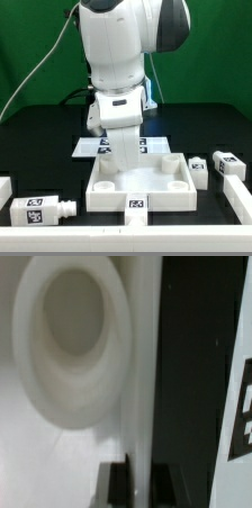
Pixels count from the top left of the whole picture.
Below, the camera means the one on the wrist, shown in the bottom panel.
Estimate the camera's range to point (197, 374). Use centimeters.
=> 10.9 centimeters.
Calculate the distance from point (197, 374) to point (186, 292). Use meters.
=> 0.031 meters.
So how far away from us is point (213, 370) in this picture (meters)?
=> 0.112 meters.
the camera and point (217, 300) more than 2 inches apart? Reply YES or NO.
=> YES.
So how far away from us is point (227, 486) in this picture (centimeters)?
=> 14.7 centimeters.
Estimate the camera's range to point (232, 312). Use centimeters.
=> 10.5 centimeters.
